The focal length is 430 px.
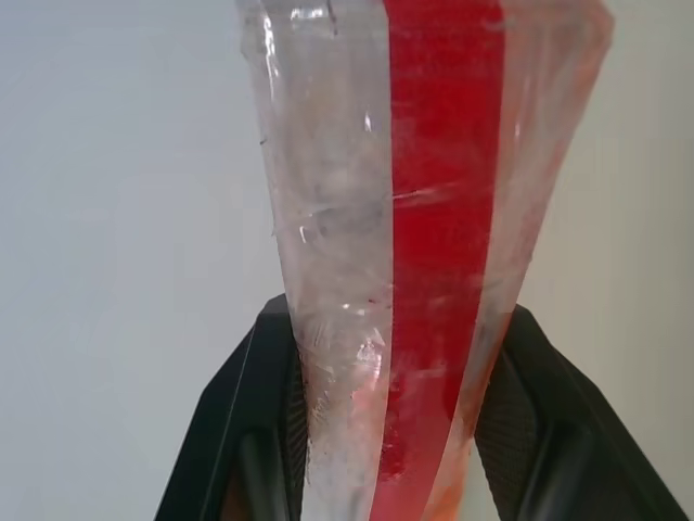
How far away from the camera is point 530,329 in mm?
69

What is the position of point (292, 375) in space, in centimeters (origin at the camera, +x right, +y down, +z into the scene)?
(-0.8, 1.7, 6.6)

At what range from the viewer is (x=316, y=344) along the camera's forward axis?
7.2 cm

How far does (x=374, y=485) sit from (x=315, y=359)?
0.098 ft

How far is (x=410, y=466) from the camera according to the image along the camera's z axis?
0.079m

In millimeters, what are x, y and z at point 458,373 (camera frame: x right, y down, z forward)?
(18, 18, 68)

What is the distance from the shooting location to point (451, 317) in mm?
64

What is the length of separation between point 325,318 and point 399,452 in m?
0.029

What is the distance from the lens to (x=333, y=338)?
6.9cm

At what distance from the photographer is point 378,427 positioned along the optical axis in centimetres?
7.4

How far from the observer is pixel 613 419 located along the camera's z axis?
64 millimetres

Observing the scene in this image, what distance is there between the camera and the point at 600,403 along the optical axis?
6.4 centimetres

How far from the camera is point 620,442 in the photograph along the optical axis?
63 millimetres

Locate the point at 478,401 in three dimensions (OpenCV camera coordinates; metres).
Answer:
(0.023, 0.024, 0.074)
